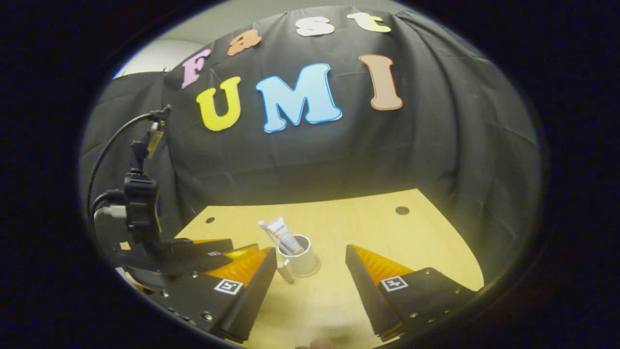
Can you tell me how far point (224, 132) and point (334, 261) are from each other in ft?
2.713

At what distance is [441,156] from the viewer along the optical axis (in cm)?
52.2

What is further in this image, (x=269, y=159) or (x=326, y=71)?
(x=269, y=159)

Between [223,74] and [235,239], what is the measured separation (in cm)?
95.8

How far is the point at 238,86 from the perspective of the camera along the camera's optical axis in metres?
0.614

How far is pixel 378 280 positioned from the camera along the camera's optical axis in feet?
0.247

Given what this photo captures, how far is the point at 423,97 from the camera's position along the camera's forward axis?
45.1cm

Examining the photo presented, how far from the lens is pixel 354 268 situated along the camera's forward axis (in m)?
0.112

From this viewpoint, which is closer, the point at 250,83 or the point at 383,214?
the point at 383,214

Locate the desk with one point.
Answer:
(387, 237)

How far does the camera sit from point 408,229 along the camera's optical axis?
39.9cm

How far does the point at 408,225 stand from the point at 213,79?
4.059ft

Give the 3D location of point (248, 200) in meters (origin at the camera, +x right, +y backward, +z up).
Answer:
(-0.357, -0.842, -0.144)

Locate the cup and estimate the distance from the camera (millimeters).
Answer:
(301, 259), 310 millimeters

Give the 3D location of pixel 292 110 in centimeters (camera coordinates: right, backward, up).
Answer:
(-7.8, -61.5, 33.4)

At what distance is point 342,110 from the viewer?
568 millimetres

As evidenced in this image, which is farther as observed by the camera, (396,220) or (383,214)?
(383,214)

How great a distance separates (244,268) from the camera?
3.80 inches

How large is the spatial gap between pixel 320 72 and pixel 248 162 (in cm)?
59.8
